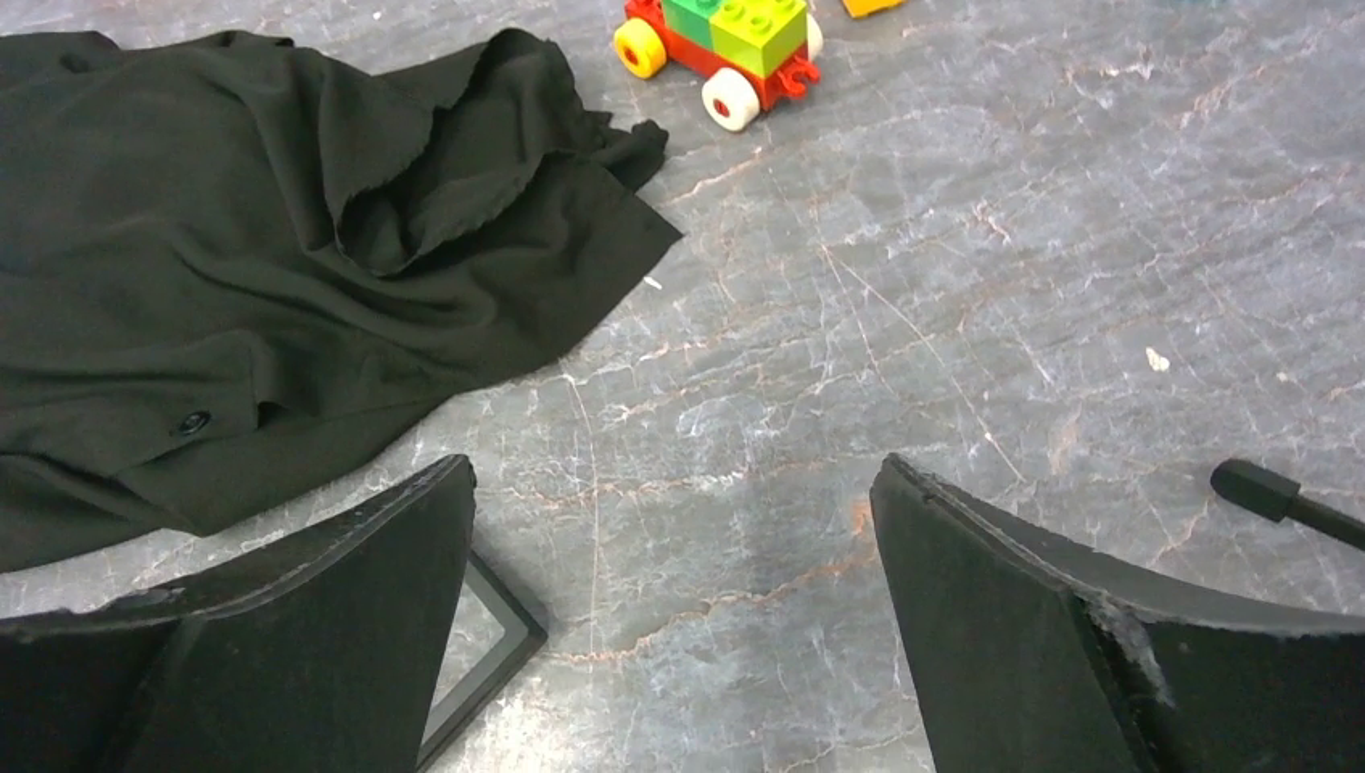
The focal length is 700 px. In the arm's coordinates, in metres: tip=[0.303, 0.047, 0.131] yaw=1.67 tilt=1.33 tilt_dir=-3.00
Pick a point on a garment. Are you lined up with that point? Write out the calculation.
Garment: at (314, 242)
Where the gripper would land, going straight down: (732, 572)
Error right in the picture ≈ -0.185 m
Error up in the picture ≈ 0.149 m
Picture right, in the arm's axes = (cos(yaw), sin(yaw)) = (cos(1.67), sin(1.67)) = (-0.099, 0.995)
Picture up, in the arm's axes = (-sin(yaw), cos(yaw)) = (-0.995, -0.099)
Move = error right × picture right + error up × picture up = -0.185 × (-0.099, 0.995) + 0.149 × (-0.995, -0.099) = (-0.130, -0.199) m
New position = tip + move = (0.303, 0.047) + (-0.130, -0.199) = (0.173, -0.152) m
Length of the move = √((-0.130)² + (-0.199)²) = 0.238 m
Lined up (within 0.02 m)? 0.238 ≥ 0.02, so no
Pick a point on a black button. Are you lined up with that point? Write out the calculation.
Black button: at (202, 417)
Where the gripper would land, going straight down: (732, 572)
Error right in the picture ≈ -0.236 m
Error up in the picture ≈ 0.073 m
Picture right, in the arm's axes = (cos(yaw), sin(yaw)) = (cos(1.67), sin(1.67)) = (-0.099, 0.995)
Picture up, in the arm's axes = (-sin(yaw), cos(yaw)) = (-0.995, -0.099)
Move = error right × picture right + error up × picture up = -0.236 × (-0.099, 0.995) + 0.073 × (-0.995, -0.099) = (-0.049, -0.242) m
New position = tip + move = (0.303, 0.047) + (-0.049, -0.242) = (0.254, -0.195) m
Length of the move = √((-0.049)² + (-0.242)²) = 0.247 m
Lined up (within 0.02 m)? 0.247 ≥ 0.02, so no
